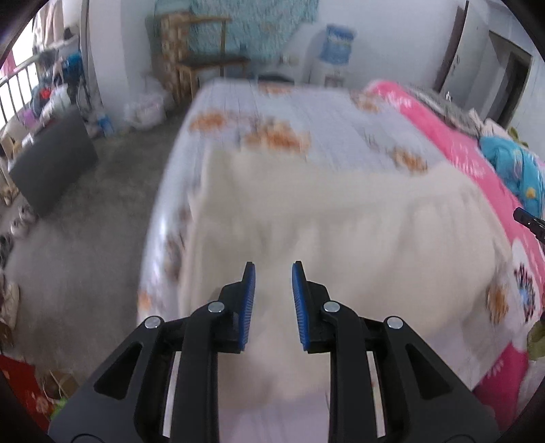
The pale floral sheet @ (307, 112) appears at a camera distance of 0.40 meters.
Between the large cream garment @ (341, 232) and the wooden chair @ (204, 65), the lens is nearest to the large cream garment.
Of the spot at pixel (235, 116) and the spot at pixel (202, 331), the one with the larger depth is the spot at pixel (235, 116).
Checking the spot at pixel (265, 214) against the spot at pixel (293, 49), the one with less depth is the spot at pixel (265, 214).
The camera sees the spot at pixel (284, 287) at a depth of 0.16 meters.
